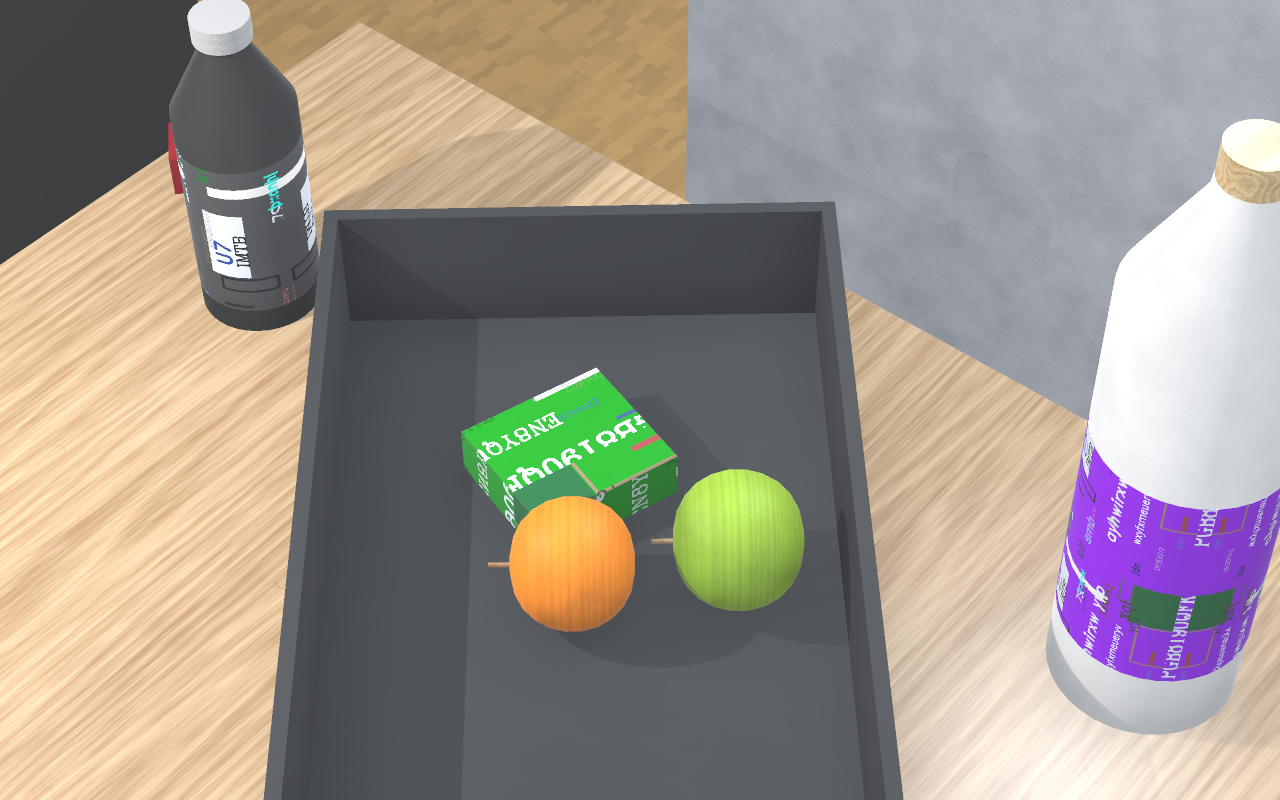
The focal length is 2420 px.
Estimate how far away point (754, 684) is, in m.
1.111
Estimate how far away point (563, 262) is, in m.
1.249
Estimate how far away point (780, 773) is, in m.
1.077
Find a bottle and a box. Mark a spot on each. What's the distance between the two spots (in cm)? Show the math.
Bottle: at (244, 175), depth ≈ 119.8 cm
Box: at (570, 451), depth ≈ 117.4 cm
Gap in the image plane ≈ 21.2 cm
Depth gap = 119.8 - 117.4 = 2.4 cm
Straight-line distance = √(gap in the image plane² + depth gap²) = √(21.2² + 2.4²) = 21.3 cm
